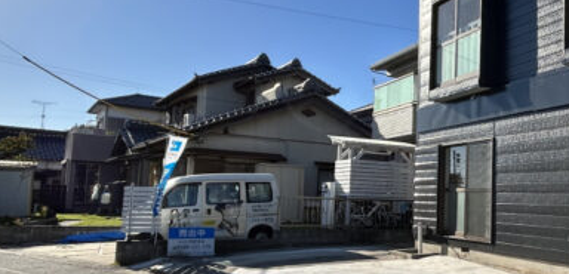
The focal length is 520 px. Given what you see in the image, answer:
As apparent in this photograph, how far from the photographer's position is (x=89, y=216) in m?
24.8

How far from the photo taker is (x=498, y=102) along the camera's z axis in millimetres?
8901

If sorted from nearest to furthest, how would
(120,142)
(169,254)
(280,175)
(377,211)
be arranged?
(169,254)
(377,211)
(280,175)
(120,142)

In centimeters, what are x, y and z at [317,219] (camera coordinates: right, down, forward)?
(104, 243, 1541)

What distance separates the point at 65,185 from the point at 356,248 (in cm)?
2130

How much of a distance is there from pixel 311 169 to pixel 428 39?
34.9 ft

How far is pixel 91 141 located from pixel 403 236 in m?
21.7

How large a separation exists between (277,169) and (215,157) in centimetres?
221

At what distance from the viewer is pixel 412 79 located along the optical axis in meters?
15.9

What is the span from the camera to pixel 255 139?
20283 mm

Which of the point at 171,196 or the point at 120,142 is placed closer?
the point at 171,196

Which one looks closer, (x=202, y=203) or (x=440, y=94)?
(x=440, y=94)

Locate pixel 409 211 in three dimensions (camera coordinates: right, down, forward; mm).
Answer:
(3546, 2116, 14374)

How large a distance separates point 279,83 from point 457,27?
1533 centimetres

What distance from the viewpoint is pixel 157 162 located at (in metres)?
22.8

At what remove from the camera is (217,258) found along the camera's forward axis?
11.5 meters

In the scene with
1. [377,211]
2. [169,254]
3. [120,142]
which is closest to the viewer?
[169,254]

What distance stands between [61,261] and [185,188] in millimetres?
2791

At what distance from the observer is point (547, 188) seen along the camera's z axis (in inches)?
294

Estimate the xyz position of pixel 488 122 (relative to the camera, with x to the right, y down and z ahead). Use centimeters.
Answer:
(378, -29, 916)

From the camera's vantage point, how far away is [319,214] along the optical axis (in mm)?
15293

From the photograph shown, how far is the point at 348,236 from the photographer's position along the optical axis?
1336cm
